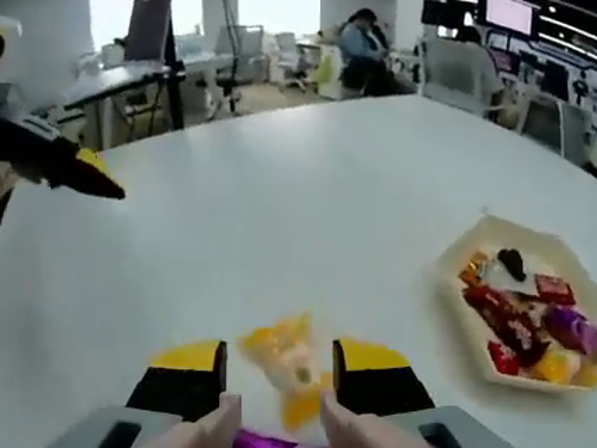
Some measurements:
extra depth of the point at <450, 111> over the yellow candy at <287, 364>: 63 centimetres
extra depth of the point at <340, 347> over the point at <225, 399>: 3 centimetres
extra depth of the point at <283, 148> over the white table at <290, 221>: 16 centimetres
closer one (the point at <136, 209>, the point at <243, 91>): the point at <136, 209>
